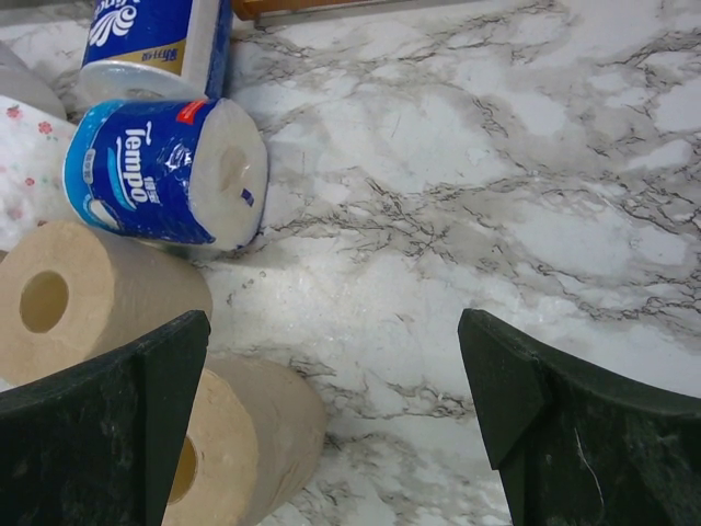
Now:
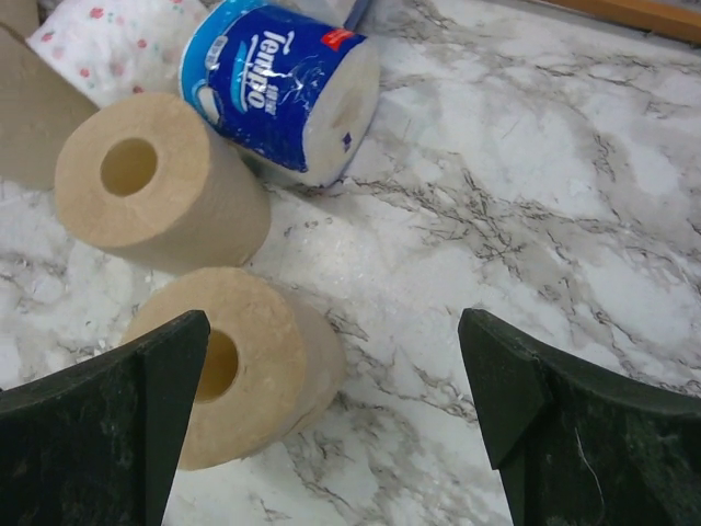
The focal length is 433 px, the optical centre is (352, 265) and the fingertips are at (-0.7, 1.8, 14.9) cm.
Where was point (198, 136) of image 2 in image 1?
[96, 249]
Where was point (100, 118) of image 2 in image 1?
[6, 265]
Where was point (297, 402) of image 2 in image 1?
[260, 469]
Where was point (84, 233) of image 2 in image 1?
[23, 379]
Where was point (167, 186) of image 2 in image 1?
[81, 307]
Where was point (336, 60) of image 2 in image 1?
[196, 132]
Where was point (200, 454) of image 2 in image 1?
out of view
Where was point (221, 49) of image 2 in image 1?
[93, 162]
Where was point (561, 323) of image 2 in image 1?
[508, 290]
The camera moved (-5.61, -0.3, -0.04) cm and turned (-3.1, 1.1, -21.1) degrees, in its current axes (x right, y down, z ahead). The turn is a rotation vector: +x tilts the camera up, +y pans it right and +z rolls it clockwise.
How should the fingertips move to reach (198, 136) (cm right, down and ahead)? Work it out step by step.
In image 1: (96, 249)
Lens distortion: small
With the camera's turn undone = (96, 249) rotated by (3.1, -1.1, 21.1) degrees = (110, 131)
Parallax in x = 110 - 198 = -88 px
Pixels from centre = 110 - 352 = -242 px
Depth = (focal length × move right - pixels from centre × move ahead) / parallax = (433 × (-5.61) - (-242) × (-0.04)) / (-88) = (-2429.13 - 9.68) / (-88) = -2438.81 / (-88) = 27.7 cm
Right of the camera = (x - centre x) × depth / focal length = (198 - 352) × 27.7 / 433 = -9.9 cm
Down from the camera = (y - centre y) × depth / focal length = (136 - 265) × 27.7 / 433 = -8.3 cm
Offset = (right, down, depth) - fingertips = (-9.9, -8.3, 27.7) - (-0.7, 1.8, 14.9) = (-9.2, -10.1, 12.8) cm
Between the fingers? no
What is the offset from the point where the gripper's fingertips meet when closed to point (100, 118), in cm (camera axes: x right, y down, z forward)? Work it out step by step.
In image 1: (6, 265)
Lens distortion: small
With the camera's turn undone = (6, 265) rotated by (3.1, -1.1, 21.1) degrees = (17, 113)
Parallax in x = 17 - 100 = -83 px
Pixels from centre = 17 - 352 = -335 px
Depth = (focal length × move right - pixels from centre × move ahead) / parallax = (433 × (-5.61) - (-335) × (-0.04)) / (-83) = (-2429.13 - 13.4) / (-83) = -2442.53 / (-83) = 29.4 cm
Right of the camera ≈ -17.4 cm
Down from the camera ≈ -10.1 cm
Offset = (right, down, depth) - fingertips = (-17.4, -10.1, 29.4) - (-0.7, 1.8, 14.9) = (-16.7, -11.9, 14.5) cm
Between the fingers? no
